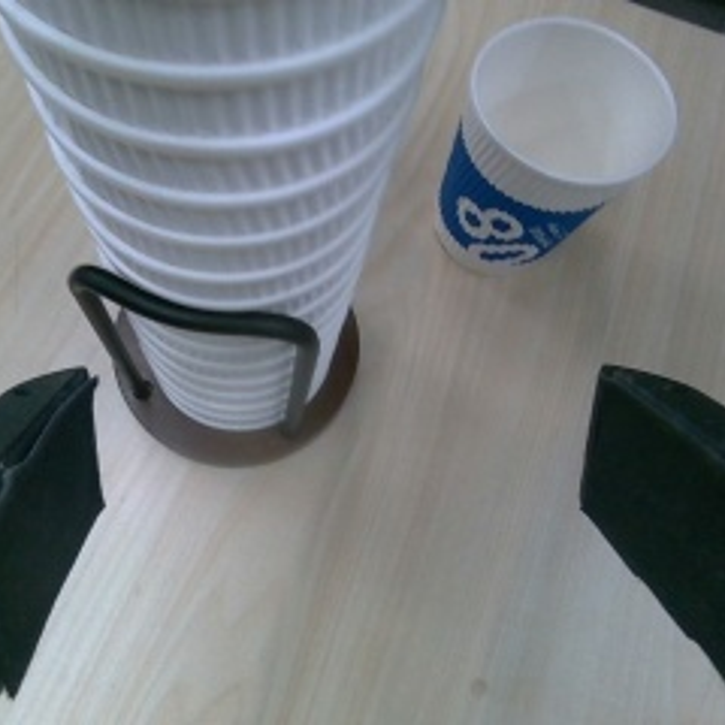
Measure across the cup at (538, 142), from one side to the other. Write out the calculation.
True size ≈ 7.2 cm
Opposite edges: (474, 65), (593, 209)
Size in the image = √((593 - 474)² + (209 - 65)²) = 187 px
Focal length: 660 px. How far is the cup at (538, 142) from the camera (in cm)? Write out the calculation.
Depth = focal length · true size / size in the image = 660 · 7.2 / 187 = 25.4 cm
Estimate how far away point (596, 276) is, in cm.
32.3
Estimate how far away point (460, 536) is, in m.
0.275
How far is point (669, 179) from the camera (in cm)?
34.7
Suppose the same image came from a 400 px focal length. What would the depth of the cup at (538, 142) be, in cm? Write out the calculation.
Depth = focal length · true size / size in the image = 400 · 7.2 / 187 = 15.4 cm
